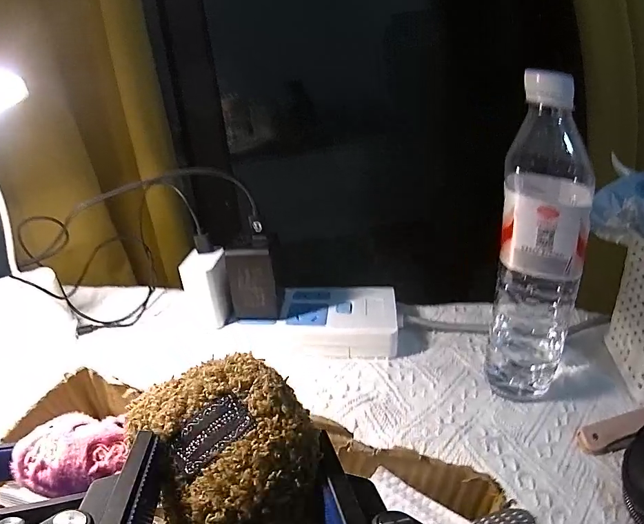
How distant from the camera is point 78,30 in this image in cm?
41.0

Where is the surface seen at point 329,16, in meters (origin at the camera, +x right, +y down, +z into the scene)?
(0.033, -0.418, 0.642)

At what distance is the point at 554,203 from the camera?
224mm

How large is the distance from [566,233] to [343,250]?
57.5 centimetres

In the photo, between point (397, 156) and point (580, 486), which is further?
point (397, 156)

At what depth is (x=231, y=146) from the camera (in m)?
0.731

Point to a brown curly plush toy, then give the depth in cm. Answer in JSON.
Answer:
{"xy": [237, 472], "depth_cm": 9.3}

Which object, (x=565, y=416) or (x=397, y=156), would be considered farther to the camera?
(x=397, y=156)

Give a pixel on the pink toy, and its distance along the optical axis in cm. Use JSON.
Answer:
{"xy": [65, 451], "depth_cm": 13.3}

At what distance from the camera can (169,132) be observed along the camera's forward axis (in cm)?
53.3

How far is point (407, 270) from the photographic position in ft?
2.606

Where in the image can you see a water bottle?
(540, 251)

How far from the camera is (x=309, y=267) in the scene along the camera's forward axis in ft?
2.652

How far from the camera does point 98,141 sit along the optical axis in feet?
1.627

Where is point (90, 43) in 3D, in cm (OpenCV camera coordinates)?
(-26.4, -28.6, 42.4)

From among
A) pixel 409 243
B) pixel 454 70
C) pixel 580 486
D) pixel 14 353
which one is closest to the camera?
pixel 580 486

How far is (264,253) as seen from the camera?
32.7 cm

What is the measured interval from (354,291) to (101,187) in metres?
0.390

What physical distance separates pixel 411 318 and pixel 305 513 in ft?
0.989

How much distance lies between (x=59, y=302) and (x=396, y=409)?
33.6 cm
